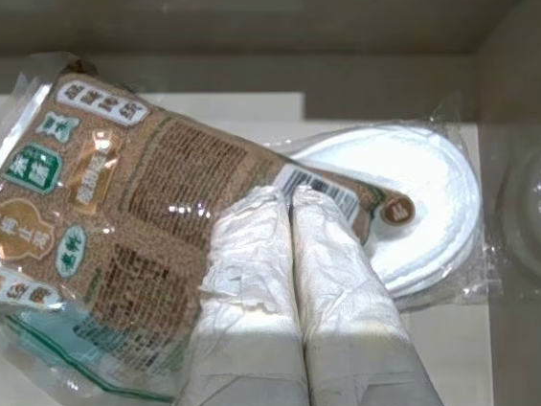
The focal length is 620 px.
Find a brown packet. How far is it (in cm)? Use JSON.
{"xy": [66, 262], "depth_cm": 38.3}
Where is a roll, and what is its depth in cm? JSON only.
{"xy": [398, 157], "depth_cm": 39.1}
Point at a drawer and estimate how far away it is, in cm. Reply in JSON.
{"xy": [301, 23], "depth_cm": 40.5}
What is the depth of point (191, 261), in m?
0.355
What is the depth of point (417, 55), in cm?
44.7
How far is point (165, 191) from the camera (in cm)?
35.8
